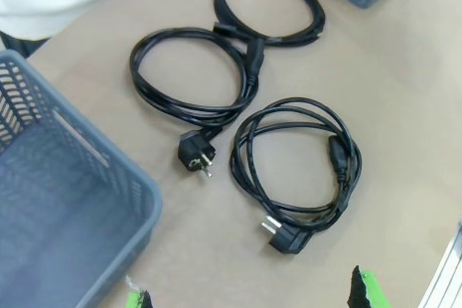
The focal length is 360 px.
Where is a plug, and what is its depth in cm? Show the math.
Location: (288, 239)
Opposite edges: (278, 250), (288, 224)
Apparent size = √((288 − 278)² + (250 − 224)²) = 28 px
Real size ≈ 2.9 cm
Distance = focal length × real size / apparent size = 360 × 2.9 / 28 = 37.3 cm
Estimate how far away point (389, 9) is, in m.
0.553
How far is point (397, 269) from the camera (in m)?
0.430
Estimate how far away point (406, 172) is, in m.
0.470
